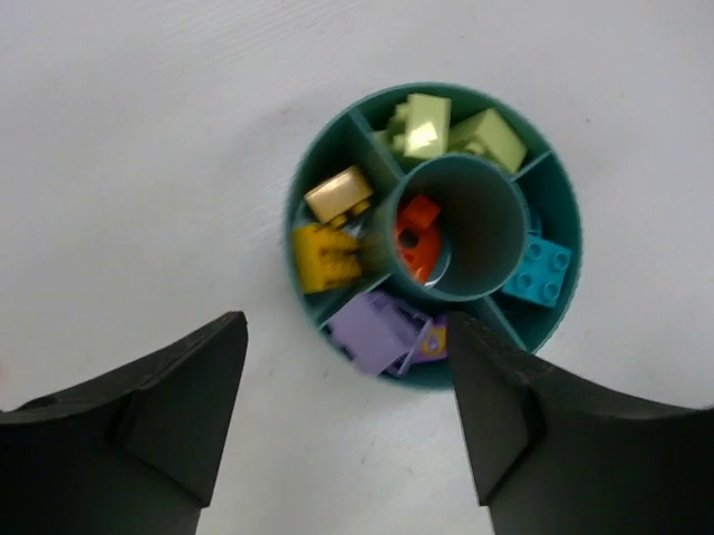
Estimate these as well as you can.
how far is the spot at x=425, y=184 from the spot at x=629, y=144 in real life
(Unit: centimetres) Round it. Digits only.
21
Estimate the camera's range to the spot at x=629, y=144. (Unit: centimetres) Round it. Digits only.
33
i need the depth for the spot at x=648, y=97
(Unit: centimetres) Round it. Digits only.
34
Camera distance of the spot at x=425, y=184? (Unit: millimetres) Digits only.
220
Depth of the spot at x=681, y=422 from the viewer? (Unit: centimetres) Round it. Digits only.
4
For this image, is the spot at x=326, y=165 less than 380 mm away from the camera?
yes
